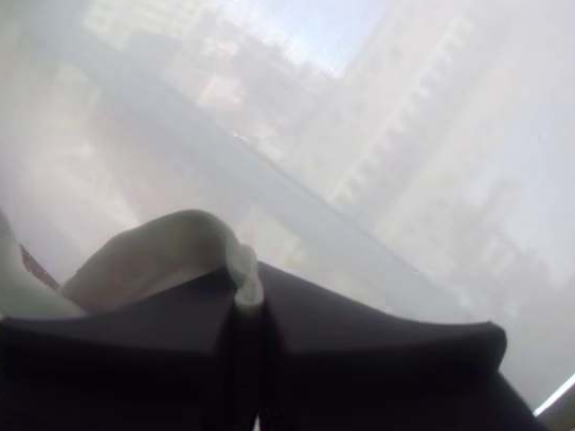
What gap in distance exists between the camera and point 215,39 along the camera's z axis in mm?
462

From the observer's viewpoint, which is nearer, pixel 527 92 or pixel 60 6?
pixel 527 92

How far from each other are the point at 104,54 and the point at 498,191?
2.105ft

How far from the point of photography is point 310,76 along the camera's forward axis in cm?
45.5

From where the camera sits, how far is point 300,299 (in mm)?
65

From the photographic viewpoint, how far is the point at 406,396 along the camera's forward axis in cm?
4.2

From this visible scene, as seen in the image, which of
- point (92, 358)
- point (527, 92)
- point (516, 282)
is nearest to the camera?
point (92, 358)

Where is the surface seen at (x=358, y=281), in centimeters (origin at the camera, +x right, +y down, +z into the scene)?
(10.6, 9.8, 53.0)

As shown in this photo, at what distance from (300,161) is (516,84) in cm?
32.8

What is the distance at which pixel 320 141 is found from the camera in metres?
0.480

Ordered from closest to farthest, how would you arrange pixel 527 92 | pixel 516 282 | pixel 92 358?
pixel 92 358 < pixel 527 92 < pixel 516 282

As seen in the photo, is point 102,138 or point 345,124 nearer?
point 345,124

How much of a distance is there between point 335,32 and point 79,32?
0.433m

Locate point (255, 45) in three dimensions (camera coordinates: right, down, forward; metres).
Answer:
(-0.040, -0.230, 0.454)

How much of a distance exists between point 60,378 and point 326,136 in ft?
1.524

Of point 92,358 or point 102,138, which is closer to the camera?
point 92,358

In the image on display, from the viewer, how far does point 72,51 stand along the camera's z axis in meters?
0.507

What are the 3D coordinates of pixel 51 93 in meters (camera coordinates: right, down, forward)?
(-0.433, -0.217, 0.540)

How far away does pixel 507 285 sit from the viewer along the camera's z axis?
1.600 ft

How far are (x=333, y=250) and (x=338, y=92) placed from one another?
0.221 m

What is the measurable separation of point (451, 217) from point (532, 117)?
0.612 feet

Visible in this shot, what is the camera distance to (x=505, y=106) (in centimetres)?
41.5

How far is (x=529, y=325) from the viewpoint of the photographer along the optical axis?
49.8cm
